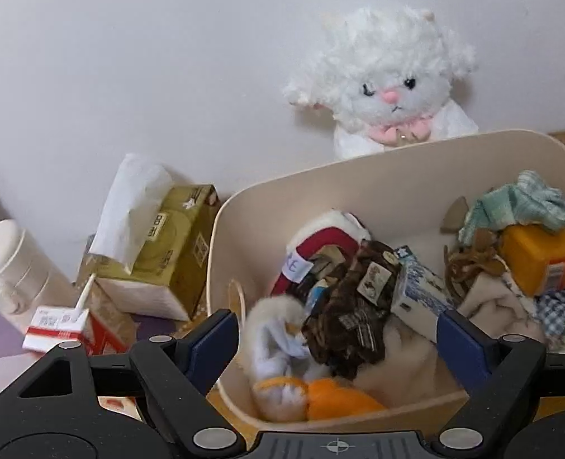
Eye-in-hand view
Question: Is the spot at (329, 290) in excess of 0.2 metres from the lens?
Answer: yes

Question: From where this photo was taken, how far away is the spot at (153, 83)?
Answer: 0.437 metres

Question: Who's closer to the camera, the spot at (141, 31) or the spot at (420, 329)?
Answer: the spot at (420, 329)

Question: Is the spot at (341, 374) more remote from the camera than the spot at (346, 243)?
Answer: no

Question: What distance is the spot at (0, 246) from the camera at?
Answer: 0.266 metres

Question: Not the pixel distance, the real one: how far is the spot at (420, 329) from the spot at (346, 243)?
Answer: 0.103 metres

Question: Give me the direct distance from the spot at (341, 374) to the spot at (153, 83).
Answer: 0.363 metres

